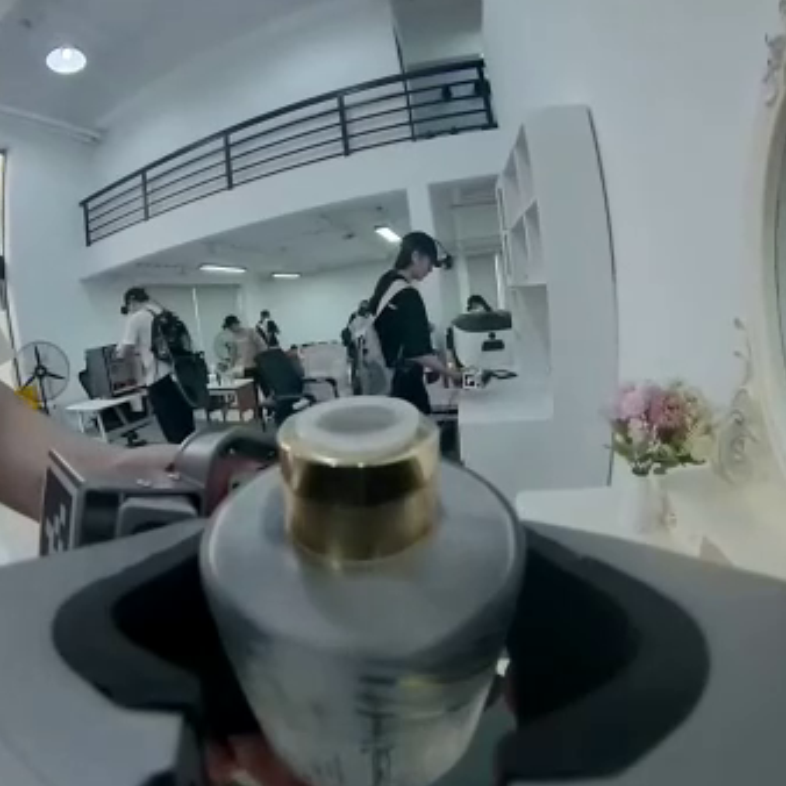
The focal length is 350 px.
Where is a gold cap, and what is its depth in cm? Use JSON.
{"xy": [359, 463], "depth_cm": 6.9}
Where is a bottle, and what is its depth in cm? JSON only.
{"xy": [359, 570], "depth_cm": 7.2}
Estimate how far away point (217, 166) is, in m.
3.760
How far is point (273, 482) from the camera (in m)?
0.095
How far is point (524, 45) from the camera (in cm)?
142.3
